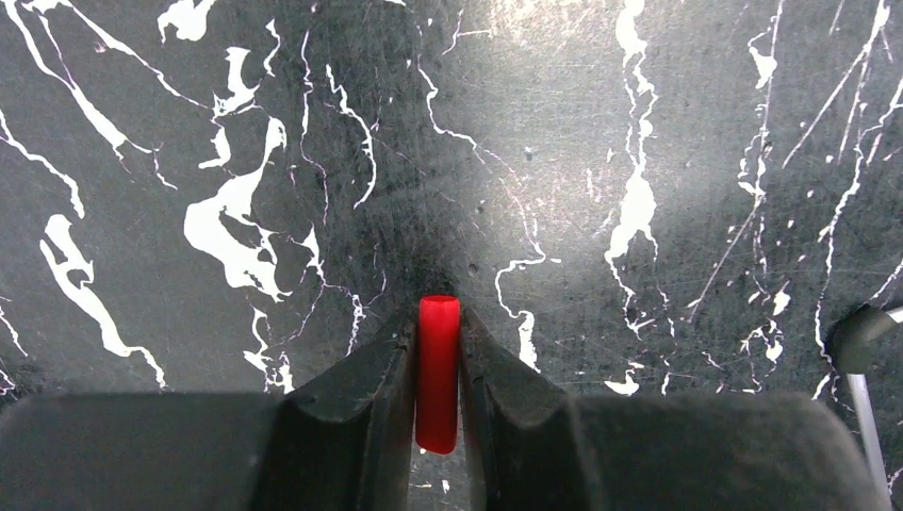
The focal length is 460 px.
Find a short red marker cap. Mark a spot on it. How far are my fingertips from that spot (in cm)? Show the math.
Where the fingertips would meet: at (435, 315), depth ~ 14.9 cm
Short red marker cap: at (438, 373), depth ~ 12.0 cm
Forward = object depth - fingertip depth = 12.0 - 14.9 = -2.9 cm
Right of the fingertips ~ 0.1 cm
Down from the fingertips ~ 1.2 cm
Straight-line distance = sqrt(forward**2 + right**2 + down**2) = sqrt((-2.9)**2 + 0.1**2 + 1.2**2) = 3.1 cm
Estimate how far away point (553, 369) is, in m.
0.170
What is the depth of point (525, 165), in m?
0.136
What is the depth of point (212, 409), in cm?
3.2
